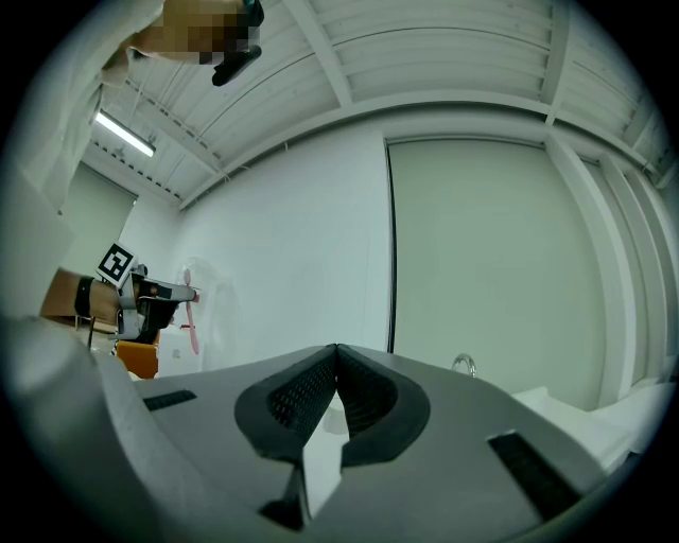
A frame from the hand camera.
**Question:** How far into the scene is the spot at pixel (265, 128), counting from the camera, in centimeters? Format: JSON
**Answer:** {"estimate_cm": 129.1}

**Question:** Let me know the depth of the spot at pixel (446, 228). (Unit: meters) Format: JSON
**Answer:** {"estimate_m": 0.794}

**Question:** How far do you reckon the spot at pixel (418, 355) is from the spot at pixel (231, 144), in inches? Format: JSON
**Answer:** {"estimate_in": 105.0}

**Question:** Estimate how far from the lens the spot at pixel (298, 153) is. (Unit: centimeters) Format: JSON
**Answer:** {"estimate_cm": 128.7}

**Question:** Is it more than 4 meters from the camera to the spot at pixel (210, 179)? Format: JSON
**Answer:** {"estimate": false}

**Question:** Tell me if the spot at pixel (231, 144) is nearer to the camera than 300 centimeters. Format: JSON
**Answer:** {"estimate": true}

